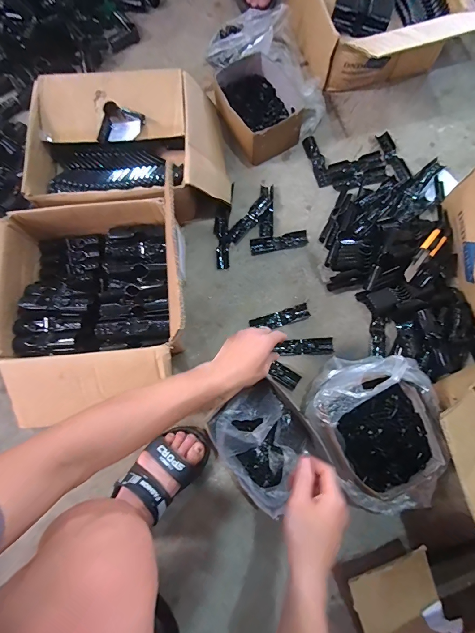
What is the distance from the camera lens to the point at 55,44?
0.810 metres

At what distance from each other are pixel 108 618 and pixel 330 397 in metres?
0.428

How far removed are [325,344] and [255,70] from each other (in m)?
0.660

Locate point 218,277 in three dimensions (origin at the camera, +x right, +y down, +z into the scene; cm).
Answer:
(-4.4, -8.8, 73.7)

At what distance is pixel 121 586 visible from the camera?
26.0 centimetres

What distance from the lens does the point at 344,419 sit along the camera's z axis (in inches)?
23.94

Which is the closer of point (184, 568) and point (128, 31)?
point (184, 568)

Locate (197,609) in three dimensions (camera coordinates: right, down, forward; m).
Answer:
(-0.074, 0.546, 0.614)

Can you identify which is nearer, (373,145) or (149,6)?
(373,145)

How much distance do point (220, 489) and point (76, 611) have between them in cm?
43.7

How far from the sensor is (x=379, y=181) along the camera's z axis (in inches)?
29.72

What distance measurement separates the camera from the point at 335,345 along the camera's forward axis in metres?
0.686

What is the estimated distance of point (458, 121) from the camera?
798 mm

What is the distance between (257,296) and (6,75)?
853 millimetres

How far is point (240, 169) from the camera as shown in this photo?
782 mm

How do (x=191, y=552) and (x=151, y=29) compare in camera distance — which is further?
(x=151, y=29)

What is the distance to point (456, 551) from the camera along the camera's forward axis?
0.574 meters

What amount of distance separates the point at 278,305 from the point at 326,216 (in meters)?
0.234

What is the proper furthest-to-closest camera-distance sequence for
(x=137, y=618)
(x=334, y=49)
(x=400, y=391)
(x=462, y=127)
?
(x=462, y=127), (x=334, y=49), (x=400, y=391), (x=137, y=618)

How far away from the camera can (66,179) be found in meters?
0.715

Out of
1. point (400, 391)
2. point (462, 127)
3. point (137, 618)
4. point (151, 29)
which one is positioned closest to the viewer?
point (137, 618)

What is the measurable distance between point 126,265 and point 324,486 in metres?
0.512

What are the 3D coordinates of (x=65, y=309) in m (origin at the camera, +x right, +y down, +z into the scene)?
(-0.323, -0.013, 0.619)
